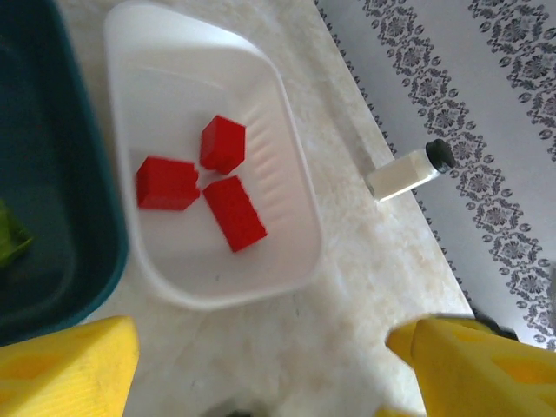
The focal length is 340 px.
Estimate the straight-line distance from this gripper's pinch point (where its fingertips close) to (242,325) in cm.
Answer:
21.2

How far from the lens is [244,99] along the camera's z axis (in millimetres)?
358

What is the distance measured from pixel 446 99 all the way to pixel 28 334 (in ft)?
1.994

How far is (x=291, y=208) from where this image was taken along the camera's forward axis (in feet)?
1.033

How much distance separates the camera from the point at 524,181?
1.652 ft

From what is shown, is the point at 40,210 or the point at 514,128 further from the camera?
the point at 514,128

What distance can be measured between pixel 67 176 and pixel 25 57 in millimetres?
98

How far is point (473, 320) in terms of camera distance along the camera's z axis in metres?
0.229

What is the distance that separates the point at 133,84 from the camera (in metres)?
0.307

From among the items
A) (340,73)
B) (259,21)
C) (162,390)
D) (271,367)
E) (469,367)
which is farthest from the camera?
(340,73)

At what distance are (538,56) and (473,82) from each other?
80mm

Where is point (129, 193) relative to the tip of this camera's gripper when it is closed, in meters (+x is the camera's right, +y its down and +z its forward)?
(-0.088, -0.045, 0.113)

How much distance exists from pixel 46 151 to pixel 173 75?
0.472ft

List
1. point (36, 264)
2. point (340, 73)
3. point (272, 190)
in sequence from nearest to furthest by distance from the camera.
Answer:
point (36, 264), point (272, 190), point (340, 73)

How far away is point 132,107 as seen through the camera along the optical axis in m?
0.300

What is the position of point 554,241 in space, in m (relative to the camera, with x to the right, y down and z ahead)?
(0.415, 0.045, 0.496)

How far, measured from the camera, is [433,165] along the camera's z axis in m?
0.413

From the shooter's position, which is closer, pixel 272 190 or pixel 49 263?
pixel 49 263

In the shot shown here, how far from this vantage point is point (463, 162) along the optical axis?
556 millimetres

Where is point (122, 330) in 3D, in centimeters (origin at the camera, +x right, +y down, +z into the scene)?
(-3.8, 3.0, 8.6)

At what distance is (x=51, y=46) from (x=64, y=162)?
0.252ft

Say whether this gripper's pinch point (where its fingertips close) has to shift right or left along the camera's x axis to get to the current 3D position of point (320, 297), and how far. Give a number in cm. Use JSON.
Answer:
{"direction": "right", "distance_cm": 4.9}

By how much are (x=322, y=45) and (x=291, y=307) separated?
42.7cm

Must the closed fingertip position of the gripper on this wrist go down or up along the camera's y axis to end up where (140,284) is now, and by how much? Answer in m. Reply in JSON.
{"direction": "down", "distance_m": 0.020}

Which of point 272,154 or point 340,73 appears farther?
point 340,73

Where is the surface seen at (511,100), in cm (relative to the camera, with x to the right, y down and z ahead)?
(34.7, -16.1, 49.1)

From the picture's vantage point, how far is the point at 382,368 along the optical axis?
374 millimetres
